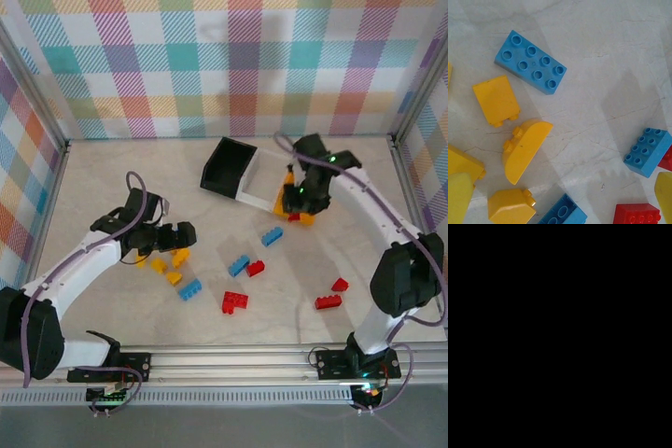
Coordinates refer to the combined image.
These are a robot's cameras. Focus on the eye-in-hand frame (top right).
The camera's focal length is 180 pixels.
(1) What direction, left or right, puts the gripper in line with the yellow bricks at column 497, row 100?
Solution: Left
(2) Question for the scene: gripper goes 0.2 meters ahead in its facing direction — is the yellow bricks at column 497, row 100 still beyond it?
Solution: No
